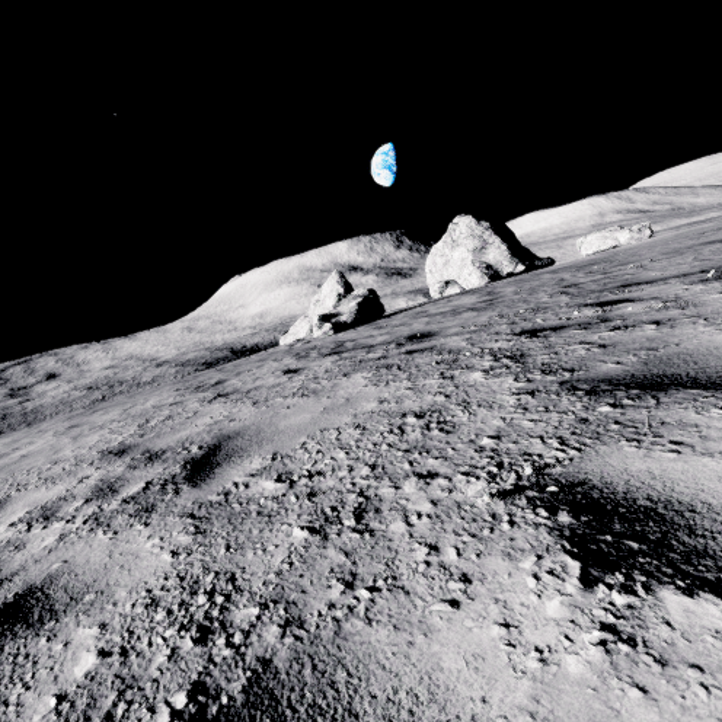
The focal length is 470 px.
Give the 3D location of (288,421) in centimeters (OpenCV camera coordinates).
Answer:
(-54, 44, 346)

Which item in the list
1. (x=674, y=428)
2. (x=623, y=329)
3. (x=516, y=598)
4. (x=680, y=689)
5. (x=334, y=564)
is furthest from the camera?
(x=623, y=329)

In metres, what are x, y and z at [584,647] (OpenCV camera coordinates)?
(0.44, 0.56, 1.02)

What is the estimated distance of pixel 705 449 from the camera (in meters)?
1.59

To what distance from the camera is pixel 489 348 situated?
13.7 feet

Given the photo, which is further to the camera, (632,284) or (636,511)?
(632,284)

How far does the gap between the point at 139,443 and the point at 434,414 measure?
3162 mm

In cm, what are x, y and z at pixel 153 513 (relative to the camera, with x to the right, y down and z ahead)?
(-104, 76, 232)

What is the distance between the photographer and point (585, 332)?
377 cm

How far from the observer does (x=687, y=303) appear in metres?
3.84

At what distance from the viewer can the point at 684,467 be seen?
5.00ft

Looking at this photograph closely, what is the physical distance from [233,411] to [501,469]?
11.2ft

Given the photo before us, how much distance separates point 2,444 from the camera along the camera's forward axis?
9312 mm

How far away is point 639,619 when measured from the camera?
1047 millimetres

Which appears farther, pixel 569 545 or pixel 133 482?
pixel 133 482

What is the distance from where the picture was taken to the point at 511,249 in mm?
31426

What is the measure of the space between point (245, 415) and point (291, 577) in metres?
2.89

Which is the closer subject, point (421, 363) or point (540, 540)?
point (540, 540)

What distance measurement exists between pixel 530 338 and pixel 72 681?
379cm

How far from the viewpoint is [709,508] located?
4.32 feet

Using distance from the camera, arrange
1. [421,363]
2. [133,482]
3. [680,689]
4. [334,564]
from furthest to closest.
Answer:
[421,363] → [133,482] → [334,564] → [680,689]

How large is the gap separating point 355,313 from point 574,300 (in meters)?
10.4

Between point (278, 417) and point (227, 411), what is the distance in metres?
1.32
